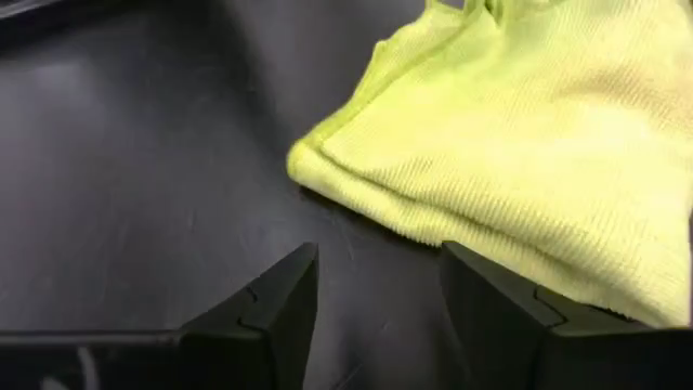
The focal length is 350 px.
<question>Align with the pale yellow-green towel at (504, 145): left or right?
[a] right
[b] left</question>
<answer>a</answer>
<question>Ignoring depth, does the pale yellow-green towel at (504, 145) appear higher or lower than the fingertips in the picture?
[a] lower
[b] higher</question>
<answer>b</answer>
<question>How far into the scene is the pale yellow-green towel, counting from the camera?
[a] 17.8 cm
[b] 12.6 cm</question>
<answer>b</answer>
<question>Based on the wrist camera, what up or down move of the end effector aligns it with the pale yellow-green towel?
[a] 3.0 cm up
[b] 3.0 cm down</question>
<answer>a</answer>
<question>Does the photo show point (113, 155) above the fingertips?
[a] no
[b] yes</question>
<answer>b</answer>
